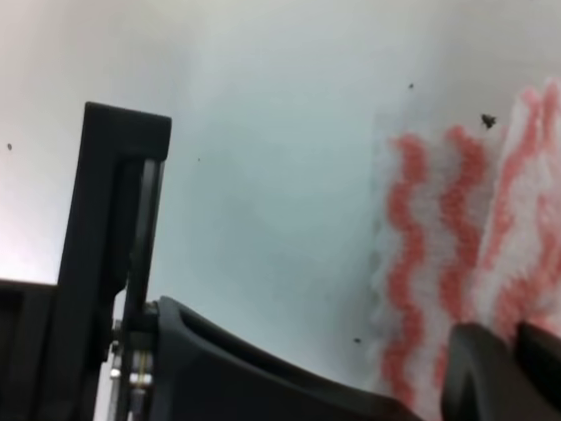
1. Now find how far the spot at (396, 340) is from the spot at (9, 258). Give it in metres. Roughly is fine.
0.16
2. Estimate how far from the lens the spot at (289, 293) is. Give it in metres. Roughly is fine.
0.19
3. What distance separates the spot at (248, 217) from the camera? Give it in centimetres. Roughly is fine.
20
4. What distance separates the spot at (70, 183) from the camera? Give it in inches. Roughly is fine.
9
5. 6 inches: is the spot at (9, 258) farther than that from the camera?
Yes
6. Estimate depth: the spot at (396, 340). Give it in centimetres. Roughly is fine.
17
